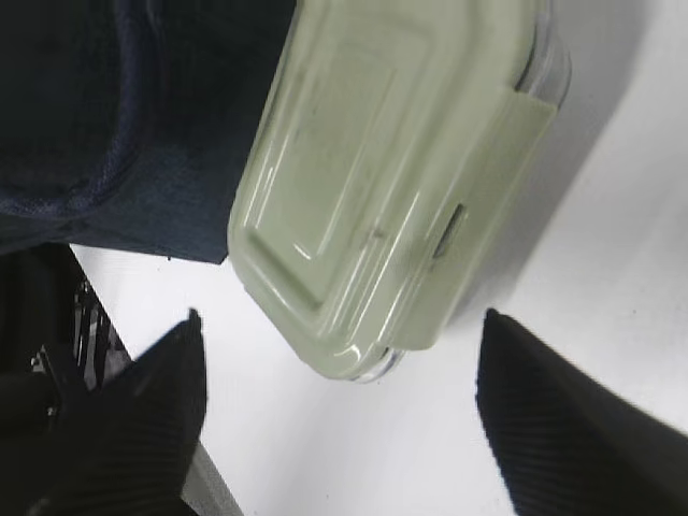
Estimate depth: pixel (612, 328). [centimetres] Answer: 16.7 cm
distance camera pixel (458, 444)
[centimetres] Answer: 20.9 cm
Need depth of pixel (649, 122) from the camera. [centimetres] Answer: 16.1 cm
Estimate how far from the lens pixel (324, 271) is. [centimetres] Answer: 17.8 cm
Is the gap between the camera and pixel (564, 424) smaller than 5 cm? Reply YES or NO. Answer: NO
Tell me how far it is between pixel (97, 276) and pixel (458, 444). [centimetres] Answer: 42.5 cm
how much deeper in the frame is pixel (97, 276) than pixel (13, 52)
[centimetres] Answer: 33.6 cm
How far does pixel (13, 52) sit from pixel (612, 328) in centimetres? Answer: 21.9 cm
